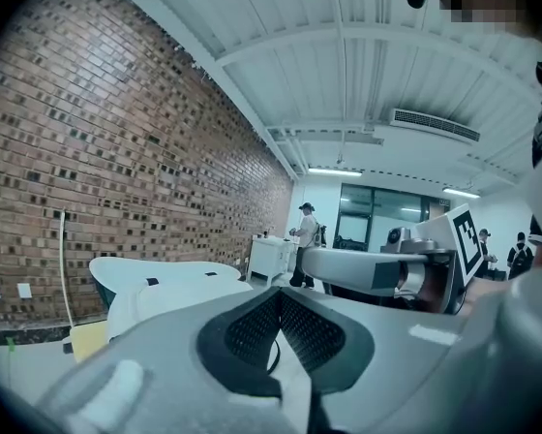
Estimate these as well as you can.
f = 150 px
In camera coordinates, the point at (338,213) has a depth of 12 ft.
The range from the camera to the point at (209,115) is 4 ft.
The estimated depth of the point at (209,201) from the camera is 5 ft.
